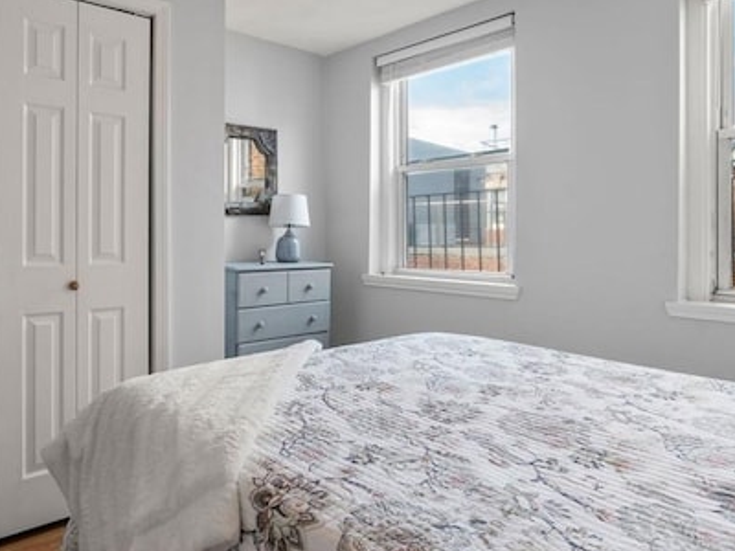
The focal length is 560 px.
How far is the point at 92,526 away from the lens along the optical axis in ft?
4.27

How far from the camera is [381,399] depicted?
56.9 inches

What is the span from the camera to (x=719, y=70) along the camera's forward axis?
2716 mm

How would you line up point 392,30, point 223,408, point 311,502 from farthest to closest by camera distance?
point 392,30 → point 223,408 → point 311,502

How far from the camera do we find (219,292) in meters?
2.67

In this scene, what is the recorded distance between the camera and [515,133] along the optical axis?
130 inches

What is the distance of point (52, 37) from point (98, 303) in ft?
3.51

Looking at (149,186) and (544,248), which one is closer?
(149,186)

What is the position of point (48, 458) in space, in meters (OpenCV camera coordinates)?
(-0.87, 0.50, 1.47)

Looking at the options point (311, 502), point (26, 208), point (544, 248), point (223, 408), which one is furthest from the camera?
point (544, 248)

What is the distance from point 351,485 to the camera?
96cm

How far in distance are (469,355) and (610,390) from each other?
18.0 inches

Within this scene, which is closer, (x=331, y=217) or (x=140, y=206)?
(x=140, y=206)

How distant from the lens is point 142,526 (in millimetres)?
1090

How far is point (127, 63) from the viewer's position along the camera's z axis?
2.22 meters

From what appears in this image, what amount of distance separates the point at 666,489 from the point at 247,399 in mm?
809

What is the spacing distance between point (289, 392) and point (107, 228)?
4.10ft

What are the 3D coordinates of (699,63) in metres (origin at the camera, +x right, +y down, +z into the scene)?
(1.46, -0.96, 2.72)

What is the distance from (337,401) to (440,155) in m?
2.75

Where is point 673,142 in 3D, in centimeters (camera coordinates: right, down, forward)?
(134, -61, 273)

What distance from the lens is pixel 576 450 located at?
1179mm

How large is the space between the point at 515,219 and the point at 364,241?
1.14m

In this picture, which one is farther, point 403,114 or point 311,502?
point 403,114
